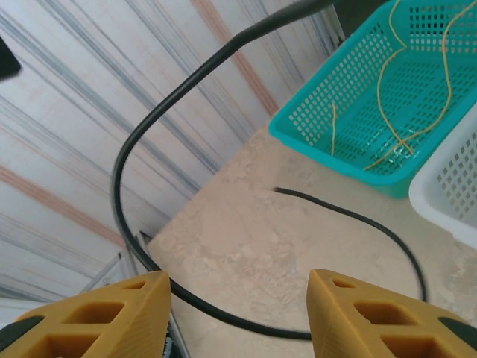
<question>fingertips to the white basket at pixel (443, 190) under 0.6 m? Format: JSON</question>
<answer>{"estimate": true}</answer>
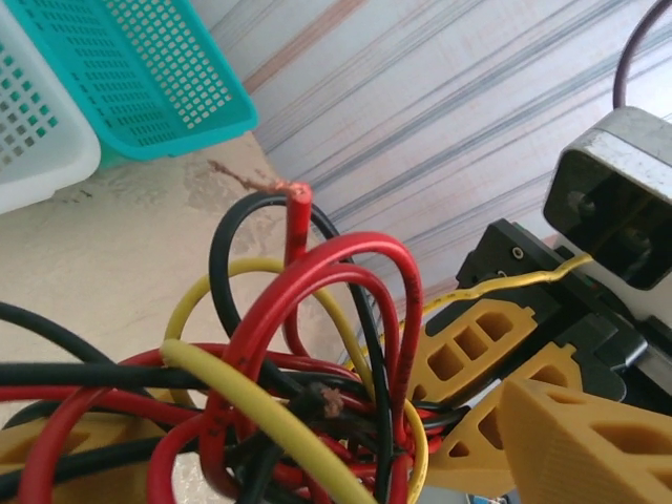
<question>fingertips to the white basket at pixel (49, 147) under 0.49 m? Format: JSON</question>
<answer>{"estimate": true}</answer>
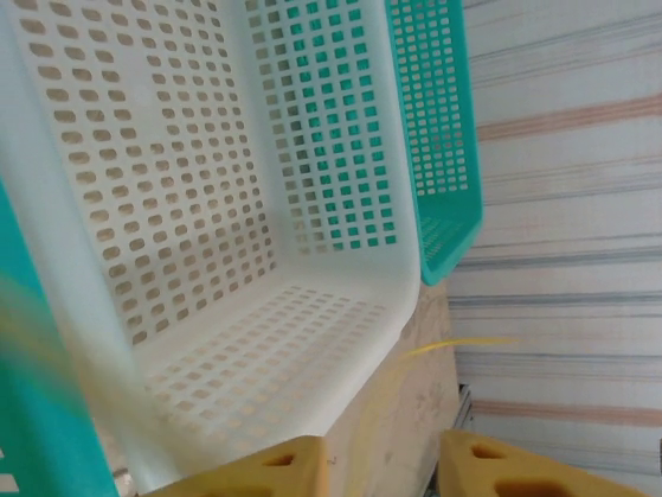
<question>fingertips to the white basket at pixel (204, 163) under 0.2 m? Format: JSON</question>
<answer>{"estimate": false}</answer>
